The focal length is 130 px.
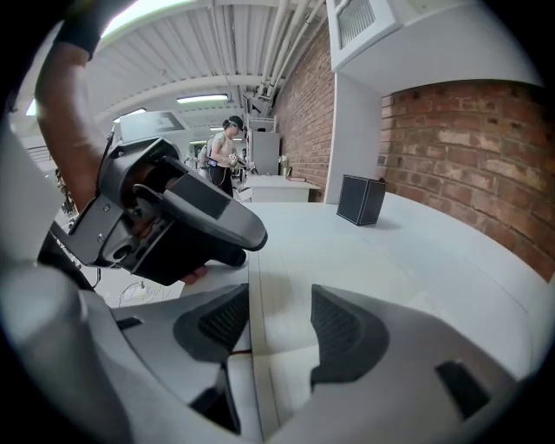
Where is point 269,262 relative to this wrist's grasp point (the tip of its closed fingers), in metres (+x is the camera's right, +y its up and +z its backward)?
(-0.010, -0.005, -0.072)

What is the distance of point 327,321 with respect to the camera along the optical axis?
0.079 metres

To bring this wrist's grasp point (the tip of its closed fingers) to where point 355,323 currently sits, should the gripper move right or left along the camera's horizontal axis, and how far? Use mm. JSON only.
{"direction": "right", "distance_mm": 46}

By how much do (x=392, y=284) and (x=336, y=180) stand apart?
15.85 inches

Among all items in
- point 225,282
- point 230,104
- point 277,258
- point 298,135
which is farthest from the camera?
point 230,104

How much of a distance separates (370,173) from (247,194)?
1.621 m

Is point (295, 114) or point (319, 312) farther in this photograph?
point (295, 114)

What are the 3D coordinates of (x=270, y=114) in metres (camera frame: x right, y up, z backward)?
(-0.322, 3.098, -3.215)

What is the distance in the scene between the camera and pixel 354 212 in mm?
311

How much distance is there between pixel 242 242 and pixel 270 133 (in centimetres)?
261.5

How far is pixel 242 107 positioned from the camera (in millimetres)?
3465

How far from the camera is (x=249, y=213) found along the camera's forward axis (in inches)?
3.70

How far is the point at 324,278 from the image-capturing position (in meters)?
0.152

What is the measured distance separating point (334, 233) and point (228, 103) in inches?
199.24

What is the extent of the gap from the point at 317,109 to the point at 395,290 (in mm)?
1420

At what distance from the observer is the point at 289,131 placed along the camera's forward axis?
5.978 feet

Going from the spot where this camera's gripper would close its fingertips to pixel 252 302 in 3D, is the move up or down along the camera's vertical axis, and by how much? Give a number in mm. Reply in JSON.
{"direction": "down", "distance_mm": 27}

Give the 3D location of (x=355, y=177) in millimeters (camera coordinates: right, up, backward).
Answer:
(185, 109, -295)

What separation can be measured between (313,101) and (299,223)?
55.90 inches

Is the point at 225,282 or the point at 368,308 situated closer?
the point at 368,308

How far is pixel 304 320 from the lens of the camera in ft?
0.337

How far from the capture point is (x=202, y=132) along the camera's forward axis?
3625mm

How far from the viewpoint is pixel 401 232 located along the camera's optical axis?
278 millimetres

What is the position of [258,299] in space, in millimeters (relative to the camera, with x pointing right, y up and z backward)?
(-22, -79, -120)

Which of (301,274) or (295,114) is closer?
(301,274)

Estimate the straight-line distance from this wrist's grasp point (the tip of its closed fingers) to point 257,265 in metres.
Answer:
0.068

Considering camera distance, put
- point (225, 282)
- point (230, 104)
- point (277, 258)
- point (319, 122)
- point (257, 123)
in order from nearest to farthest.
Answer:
point (225, 282) < point (277, 258) < point (319, 122) < point (257, 123) < point (230, 104)
